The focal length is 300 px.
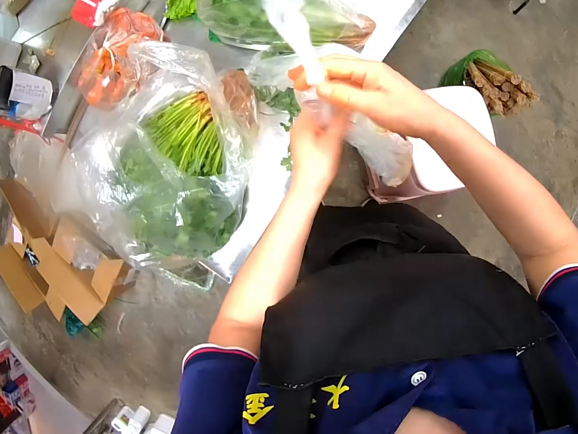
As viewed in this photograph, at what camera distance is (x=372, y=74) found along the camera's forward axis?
233 millimetres

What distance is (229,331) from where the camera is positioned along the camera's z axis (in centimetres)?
31.9

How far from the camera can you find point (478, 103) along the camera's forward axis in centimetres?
75.1

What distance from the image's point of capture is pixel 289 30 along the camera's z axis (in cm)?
22.9

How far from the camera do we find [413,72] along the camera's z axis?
4.051 feet

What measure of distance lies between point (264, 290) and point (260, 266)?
2.7cm

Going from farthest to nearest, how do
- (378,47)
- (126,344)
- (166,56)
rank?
(126,344) > (378,47) > (166,56)

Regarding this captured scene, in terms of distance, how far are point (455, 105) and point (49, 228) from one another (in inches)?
73.71

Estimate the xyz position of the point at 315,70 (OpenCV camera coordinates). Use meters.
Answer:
(0.021, -0.128, 0.244)

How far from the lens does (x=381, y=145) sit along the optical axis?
0.42 meters

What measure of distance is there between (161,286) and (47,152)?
995 millimetres

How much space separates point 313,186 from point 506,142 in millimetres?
1669

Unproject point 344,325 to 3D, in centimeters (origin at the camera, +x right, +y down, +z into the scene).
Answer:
(4.1, 8.2, 21.6)

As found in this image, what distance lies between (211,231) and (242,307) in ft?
0.80

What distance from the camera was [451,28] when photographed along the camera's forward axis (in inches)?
47.50

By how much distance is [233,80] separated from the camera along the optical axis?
21.18 inches

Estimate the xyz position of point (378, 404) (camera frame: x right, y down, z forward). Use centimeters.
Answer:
(5.2, 11.7, 15.6)

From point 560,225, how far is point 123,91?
79.4 centimetres

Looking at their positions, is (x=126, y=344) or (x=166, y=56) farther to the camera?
(x=126, y=344)

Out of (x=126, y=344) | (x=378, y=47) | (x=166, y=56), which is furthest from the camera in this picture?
(x=126, y=344)

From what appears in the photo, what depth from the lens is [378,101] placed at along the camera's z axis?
0.763ft
